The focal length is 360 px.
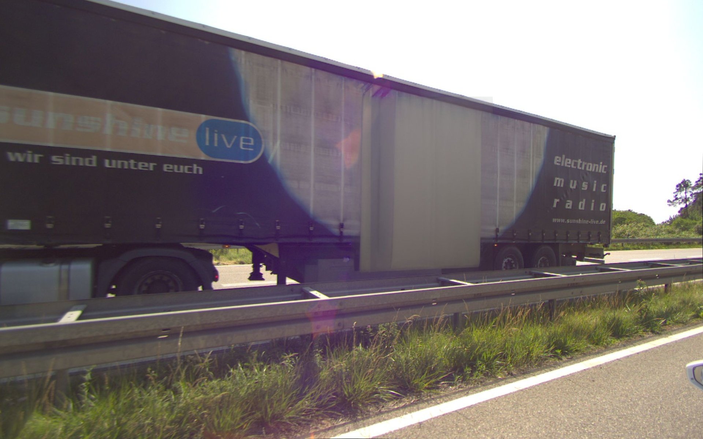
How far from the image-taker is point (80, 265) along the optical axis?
4465 mm

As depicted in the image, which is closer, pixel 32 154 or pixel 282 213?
pixel 32 154

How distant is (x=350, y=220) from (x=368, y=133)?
1.49 metres

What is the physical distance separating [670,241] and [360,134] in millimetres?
33047

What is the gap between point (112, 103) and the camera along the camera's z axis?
4.39m

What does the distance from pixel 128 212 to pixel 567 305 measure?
6578 millimetres

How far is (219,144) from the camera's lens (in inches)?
198

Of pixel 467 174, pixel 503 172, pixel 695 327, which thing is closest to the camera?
pixel 695 327

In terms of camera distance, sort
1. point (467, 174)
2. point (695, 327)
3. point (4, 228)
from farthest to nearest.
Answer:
point (467, 174), point (695, 327), point (4, 228)

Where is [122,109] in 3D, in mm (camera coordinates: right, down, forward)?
(-2827, -1326, 4405)

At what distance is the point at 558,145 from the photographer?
9.00 m

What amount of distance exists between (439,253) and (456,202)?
46.1 inches

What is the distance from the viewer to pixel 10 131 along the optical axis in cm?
396

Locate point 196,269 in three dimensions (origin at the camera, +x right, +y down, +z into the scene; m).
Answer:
(-2.20, 0.63, 5.01)

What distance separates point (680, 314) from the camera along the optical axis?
19.6ft

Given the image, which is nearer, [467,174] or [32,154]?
[32,154]

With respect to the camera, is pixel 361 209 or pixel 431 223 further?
pixel 431 223

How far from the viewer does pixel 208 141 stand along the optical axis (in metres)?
4.95

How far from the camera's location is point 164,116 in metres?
4.72

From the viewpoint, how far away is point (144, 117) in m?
4.55

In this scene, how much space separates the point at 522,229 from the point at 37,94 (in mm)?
8836

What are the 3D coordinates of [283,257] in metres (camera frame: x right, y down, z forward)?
(-1.10, 0.53, 5.66)

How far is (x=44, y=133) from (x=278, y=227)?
9.69ft
